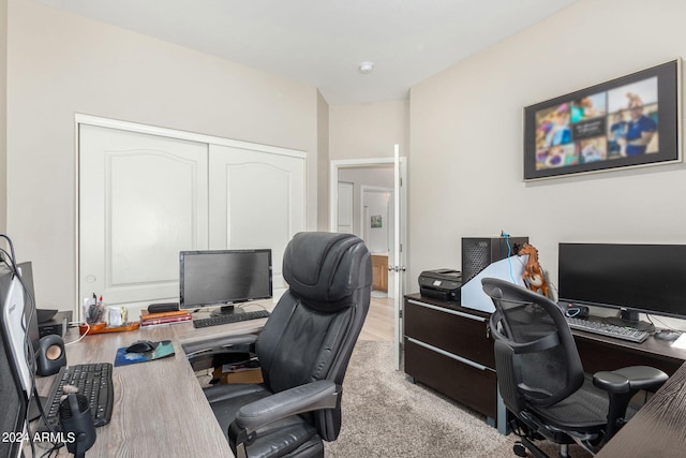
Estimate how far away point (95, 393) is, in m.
1.047
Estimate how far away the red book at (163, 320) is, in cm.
186.7
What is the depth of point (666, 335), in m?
1.556
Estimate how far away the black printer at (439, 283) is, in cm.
252.3
